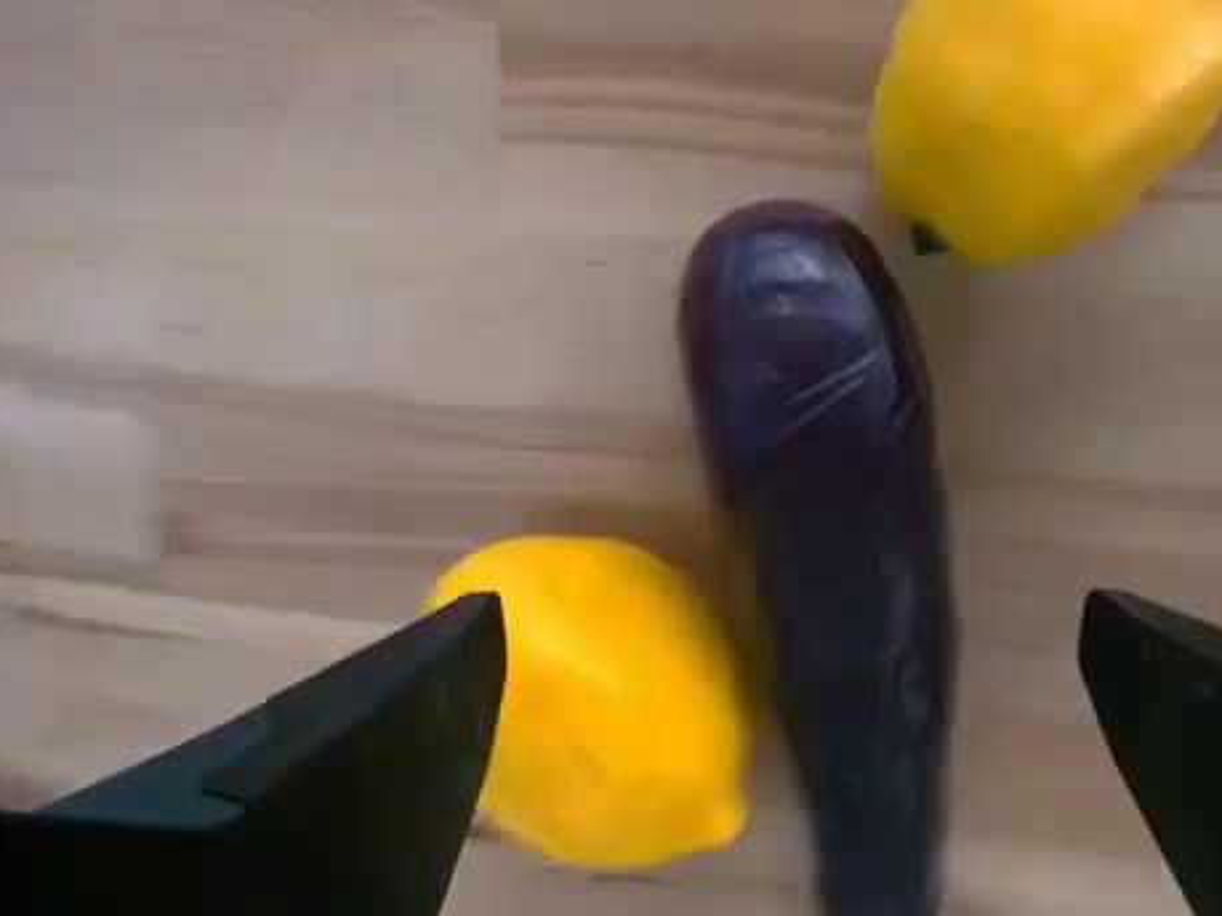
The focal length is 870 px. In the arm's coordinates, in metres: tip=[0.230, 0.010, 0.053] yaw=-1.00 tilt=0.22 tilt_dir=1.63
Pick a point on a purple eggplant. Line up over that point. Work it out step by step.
Purple eggplant: at (805, 374)
Spot straight below the gripper: (835, 543)
Offset right in the picture ≈ -0.005 m
Offset up in the picture ≈ 0.028 m
Picture right, in the arm's axes = (cos(yaw), sin(yaw)) = (cos(-1.00), sin(-1.00)) = (0.540, -0.841)
Picture up, in the arm's axes = (-sin(yaw), cos(yaw)) = (0.841, 0.540)
Move = offset right × picture right + offset up × picture up = -0.005 × (0.540, -0.841) + 0.028 × (0.841, 0.540) = (0.021, 0.019) m
Target = tip + move = (0.230, 0.010) + (0.021, 0.019) = (0.251, 0.029) m
Length of the move = √(0.021² + 0.019²) = 0.028 m
Lined up already (within 0.02 m)? 0.028 ≥ 0.02, so no
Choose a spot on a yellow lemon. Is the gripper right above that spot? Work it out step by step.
Yellow lemon: at (621, 736)
Spot straight below the gripper: (835, 543)
Offset right in the picture ≈ -0.035 m
Offset up in the picture ≈ -0.034 m
Picture right, in the arm's axes = (cos(yaw), sin(yaw)) = (cos(-1.00), sin(-1.00)) = (0.540, -0.841)
Picture up, in the arm's axes = (-sin(yaw), cos(yaw)) = (0.841, 0.540)
Move = offset right × picture right + offset up × picture up = -0.035 × (0.540, -0.841) + (-0.034) × (0.841, 0.540) = (-0.047, 0.011) m
Target = tip + move = (0.230, 0.010) + (-0.047, 0.011) = (0.183, 0.021) m
Length of the move = √((-0.047)² + 0.011²) = 0.048 m
Lined up (within 0.02 m)? 0.048 ≥ 0.02, so no
